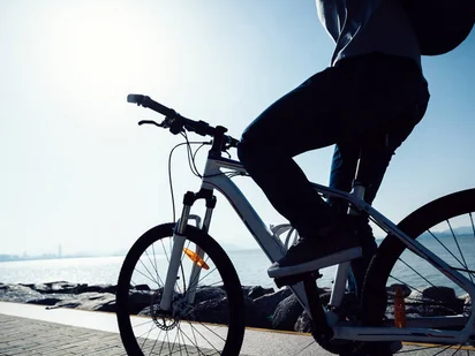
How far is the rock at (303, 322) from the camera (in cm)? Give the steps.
Edges: (304, 311), (304, 333)
Physical span ≈ 27.5 cm
Apparent span = 333 − 311 = 22 px
Focal length ≈ 360 px
Depth = focal length × physical span / apparent span = 360 × 27.5 / 22 = 450.0 cm
